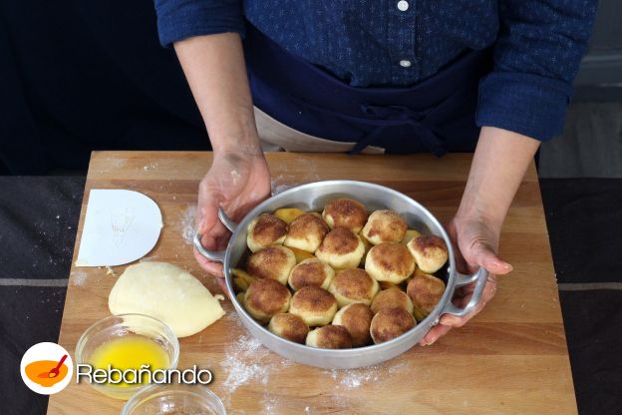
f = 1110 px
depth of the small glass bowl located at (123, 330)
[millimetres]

1320

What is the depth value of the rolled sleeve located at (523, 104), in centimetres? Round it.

140

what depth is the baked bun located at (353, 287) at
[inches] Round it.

51

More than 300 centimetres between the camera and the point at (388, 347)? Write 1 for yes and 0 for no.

0

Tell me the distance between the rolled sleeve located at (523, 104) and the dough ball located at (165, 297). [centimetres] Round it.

51

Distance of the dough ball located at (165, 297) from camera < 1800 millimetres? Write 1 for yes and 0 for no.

1

